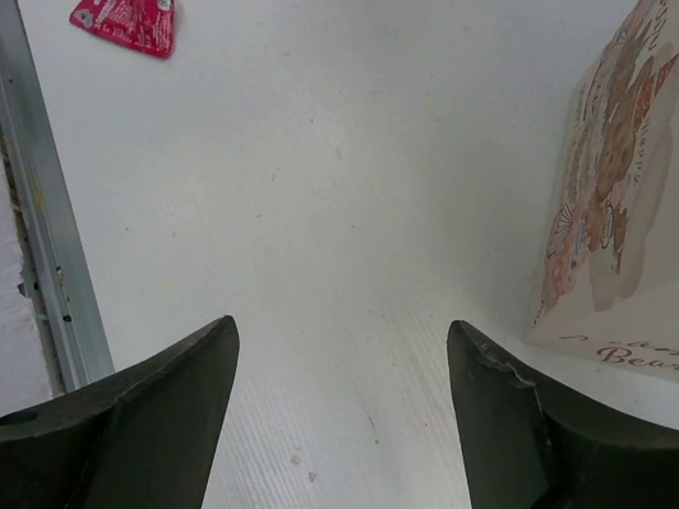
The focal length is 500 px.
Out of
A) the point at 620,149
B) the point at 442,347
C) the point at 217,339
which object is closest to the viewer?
the point at 217,339

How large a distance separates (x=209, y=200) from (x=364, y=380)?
0.592ft

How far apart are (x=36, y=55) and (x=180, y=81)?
133mm

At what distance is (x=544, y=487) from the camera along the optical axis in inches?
2.85

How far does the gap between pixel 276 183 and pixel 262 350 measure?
128 millimetres

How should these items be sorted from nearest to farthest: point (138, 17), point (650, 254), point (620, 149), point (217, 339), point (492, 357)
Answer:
1. point (492, 357)
2. point (217, 339)
3. point (650, 254)
4. point (620, 149)
5. point (138, 17)

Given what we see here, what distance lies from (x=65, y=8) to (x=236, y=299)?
12.46 inches

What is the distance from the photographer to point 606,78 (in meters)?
0.303

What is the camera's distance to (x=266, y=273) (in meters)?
0.370

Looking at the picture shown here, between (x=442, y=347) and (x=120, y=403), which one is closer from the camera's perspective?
(x=120, y=403)

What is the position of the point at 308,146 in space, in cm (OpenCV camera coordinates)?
(-2.4, -8.5, 39.9)

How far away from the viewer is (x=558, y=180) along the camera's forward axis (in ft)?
1.180

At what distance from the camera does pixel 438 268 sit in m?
0.360

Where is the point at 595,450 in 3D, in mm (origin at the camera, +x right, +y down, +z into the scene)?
(31, 24, 58)

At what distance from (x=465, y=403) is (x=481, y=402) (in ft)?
0.058

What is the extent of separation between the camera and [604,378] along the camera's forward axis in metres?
0.326

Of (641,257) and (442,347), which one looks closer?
(641,257)

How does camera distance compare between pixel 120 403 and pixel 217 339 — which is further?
pixel 217 339

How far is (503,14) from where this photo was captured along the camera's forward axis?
0.420 meters

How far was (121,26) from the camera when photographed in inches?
17.25

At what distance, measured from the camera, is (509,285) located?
0.352m

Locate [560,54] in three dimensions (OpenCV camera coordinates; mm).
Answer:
(181, -164, 405)

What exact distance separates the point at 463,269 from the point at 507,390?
0.898ft
